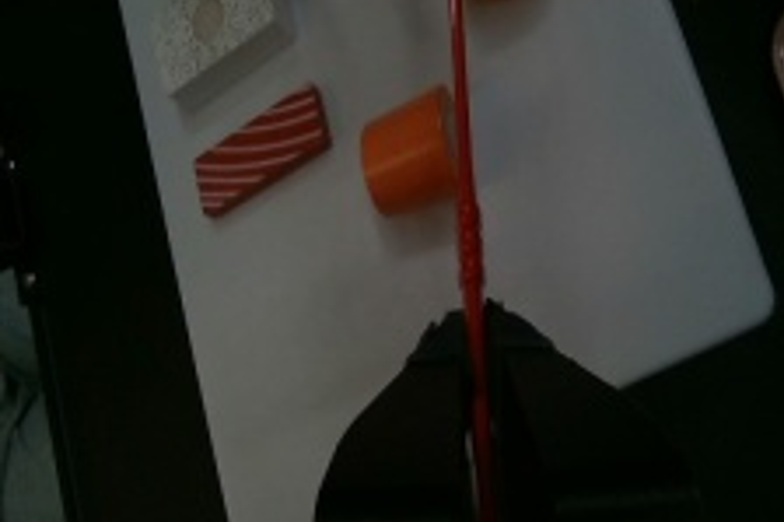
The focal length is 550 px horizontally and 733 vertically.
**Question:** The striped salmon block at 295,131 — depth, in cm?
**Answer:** 27.3

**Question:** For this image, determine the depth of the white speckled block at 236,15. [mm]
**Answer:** 278

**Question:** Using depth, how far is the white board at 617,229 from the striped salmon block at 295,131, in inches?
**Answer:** 6.2

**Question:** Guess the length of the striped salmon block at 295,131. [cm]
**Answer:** 7.5

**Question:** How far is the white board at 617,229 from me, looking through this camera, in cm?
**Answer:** 23.7

